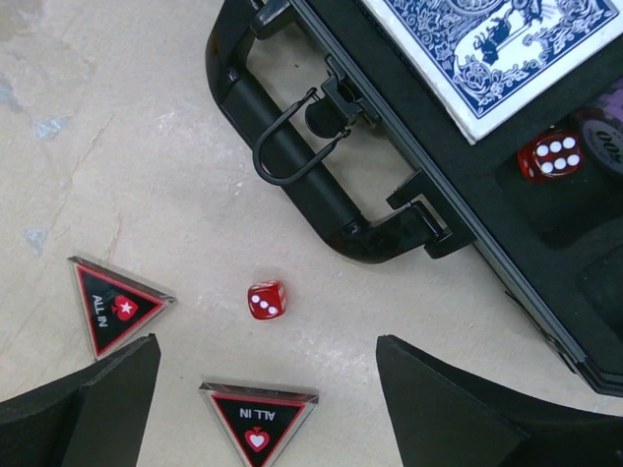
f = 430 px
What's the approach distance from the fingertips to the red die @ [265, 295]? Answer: 0.064 m.
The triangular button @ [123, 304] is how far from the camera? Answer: 0.256 m.
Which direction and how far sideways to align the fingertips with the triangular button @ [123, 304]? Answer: 0.087 m to the left.
